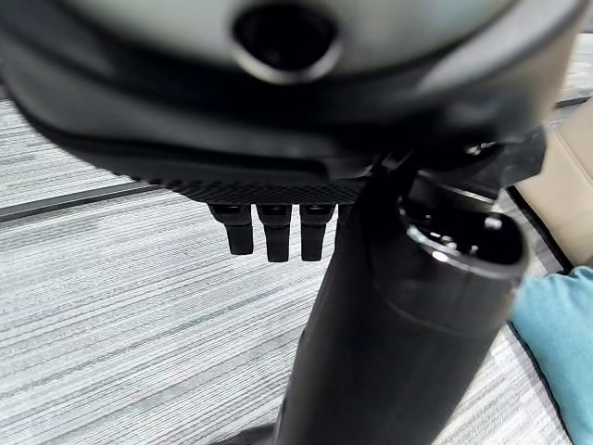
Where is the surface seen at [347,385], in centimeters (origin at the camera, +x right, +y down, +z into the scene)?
(1.0, 4.1, 7.5)

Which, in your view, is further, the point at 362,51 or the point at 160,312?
the point at 160,312

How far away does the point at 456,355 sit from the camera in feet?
0.212

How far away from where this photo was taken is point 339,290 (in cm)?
7.4

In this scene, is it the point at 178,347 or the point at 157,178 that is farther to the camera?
the point at 178,347

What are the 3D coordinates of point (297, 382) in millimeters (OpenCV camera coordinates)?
(-4, 51, 96)

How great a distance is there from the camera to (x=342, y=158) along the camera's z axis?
0.202ft

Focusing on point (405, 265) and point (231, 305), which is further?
point (231, 305)

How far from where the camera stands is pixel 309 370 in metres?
0.088

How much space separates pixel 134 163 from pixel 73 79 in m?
0.018

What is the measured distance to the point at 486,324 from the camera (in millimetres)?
62

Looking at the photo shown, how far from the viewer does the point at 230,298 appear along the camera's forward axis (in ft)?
2.048

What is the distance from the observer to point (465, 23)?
0.138 ft

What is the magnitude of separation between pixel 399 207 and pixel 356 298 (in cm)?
2.4

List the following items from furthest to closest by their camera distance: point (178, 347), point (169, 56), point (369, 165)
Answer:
point (178, 347)
point (369, 165)
point (169, 56)

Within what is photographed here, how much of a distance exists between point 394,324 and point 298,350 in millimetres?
47

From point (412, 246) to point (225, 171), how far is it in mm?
45

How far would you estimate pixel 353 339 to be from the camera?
0.231ft

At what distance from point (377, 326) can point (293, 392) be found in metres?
0.054

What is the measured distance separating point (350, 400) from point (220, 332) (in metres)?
0.578

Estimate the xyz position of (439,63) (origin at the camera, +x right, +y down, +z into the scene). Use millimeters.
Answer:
(22, -28, 47)

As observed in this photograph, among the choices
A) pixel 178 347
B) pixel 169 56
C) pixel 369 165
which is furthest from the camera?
pixel 178 347

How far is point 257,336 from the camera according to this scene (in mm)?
606
